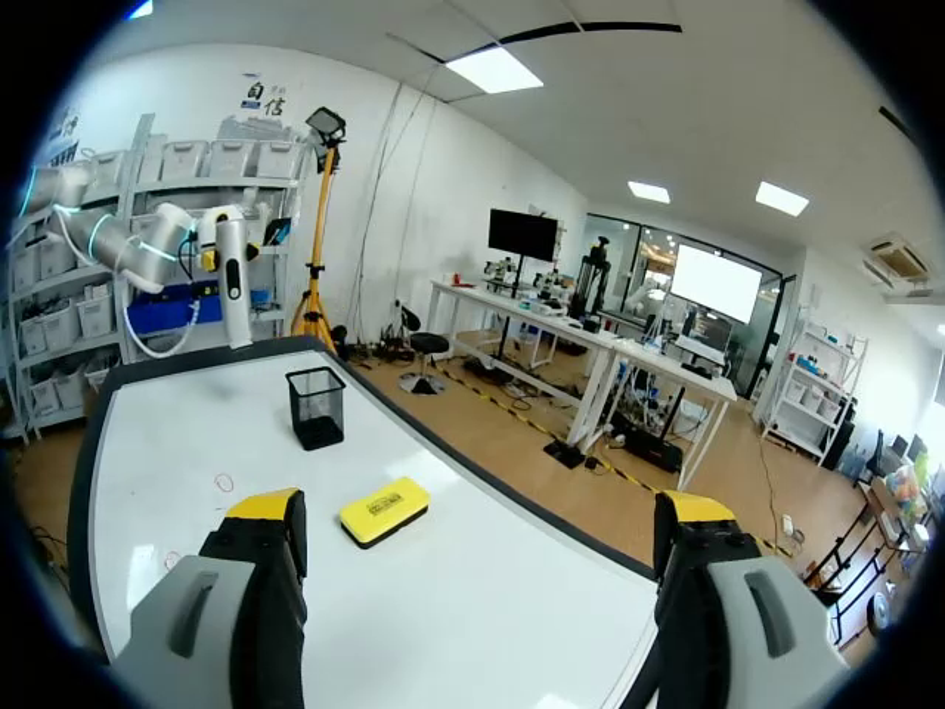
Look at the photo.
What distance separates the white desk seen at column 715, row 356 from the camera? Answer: approximately 1524 mm
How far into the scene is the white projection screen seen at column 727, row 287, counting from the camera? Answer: approximately 1458 mm
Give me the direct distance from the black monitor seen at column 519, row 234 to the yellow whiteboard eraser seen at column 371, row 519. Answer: approximately 2485 mm
